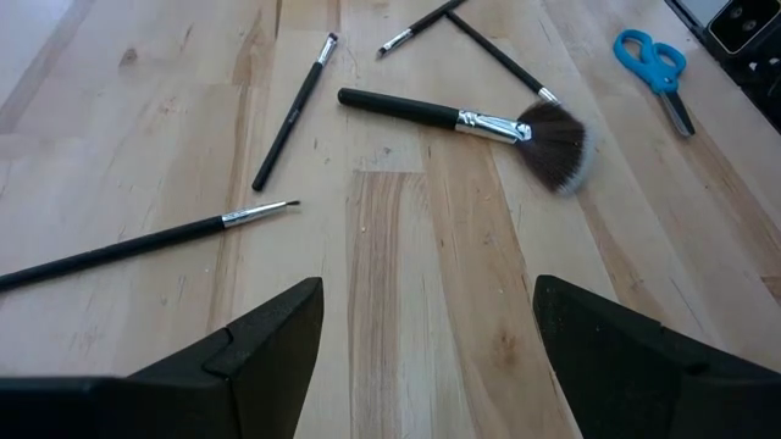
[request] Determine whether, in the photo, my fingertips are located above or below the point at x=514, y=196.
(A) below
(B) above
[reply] (A)
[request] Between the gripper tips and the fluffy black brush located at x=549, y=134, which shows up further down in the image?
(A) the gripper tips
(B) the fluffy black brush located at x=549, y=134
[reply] (A)
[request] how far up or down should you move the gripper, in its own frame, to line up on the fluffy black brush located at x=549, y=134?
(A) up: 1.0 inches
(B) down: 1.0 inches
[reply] (A)
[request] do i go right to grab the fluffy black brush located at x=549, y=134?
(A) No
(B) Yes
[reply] (B)
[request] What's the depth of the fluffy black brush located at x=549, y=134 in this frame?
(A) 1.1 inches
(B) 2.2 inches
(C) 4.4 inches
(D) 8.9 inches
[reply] (D)
